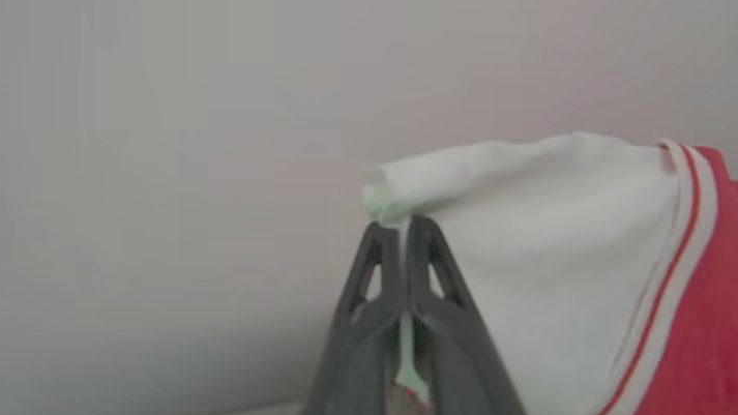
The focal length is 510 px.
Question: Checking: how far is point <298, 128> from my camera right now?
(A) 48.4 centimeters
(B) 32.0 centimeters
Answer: (B) 32.0 centimeters

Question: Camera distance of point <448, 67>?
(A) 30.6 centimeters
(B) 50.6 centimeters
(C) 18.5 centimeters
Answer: (A) 30.6 centimeters

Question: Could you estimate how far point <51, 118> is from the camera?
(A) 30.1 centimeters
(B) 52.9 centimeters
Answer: (A) 30.1 centimeters

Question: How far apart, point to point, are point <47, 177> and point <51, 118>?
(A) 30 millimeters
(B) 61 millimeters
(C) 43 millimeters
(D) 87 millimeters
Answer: (C) 43 millimeters

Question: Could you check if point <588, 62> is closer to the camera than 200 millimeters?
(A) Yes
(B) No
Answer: (B) No

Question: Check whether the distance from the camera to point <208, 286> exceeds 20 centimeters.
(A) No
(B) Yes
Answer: (B) Yes

